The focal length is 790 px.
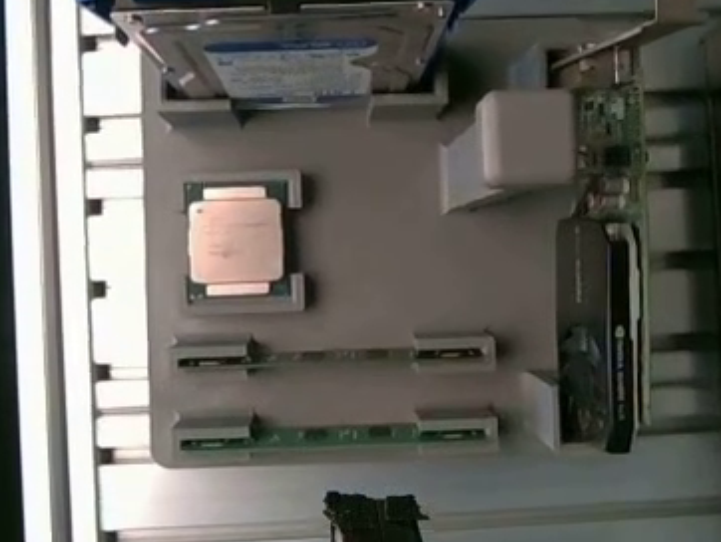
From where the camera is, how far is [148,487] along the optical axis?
1.244 ft

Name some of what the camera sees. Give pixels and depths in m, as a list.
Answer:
- square silver processor [238, 240]: 0.355 m
- upright expansion card [600, 313]: 0.309 m
- grey parts holder [357, 246]: 0.371 m

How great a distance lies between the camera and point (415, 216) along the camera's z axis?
372 mm

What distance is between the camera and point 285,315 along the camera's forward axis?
0.371 m

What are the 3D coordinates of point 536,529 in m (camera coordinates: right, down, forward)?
(0.084, 0.123, 0.385)

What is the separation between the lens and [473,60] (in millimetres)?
371

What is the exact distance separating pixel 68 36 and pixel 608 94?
25.2 centimetres

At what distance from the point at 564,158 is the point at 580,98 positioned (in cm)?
11.9

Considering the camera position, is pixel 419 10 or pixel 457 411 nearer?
pixel 419 10

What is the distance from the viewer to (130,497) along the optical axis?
0.379m

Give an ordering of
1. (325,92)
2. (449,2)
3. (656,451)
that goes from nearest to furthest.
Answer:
1. (449,2)
2. (325,92)
3. (656,451)

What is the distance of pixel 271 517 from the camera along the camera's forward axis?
38.1cm

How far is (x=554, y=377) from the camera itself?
361mm

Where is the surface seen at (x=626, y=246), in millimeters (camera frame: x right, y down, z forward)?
(101, -10, 302)

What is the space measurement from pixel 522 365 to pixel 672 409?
0.257 ft

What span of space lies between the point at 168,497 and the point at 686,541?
24.9 centimetres

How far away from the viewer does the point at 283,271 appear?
36.0 centimetres

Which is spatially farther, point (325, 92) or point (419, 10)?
point (325, 92)
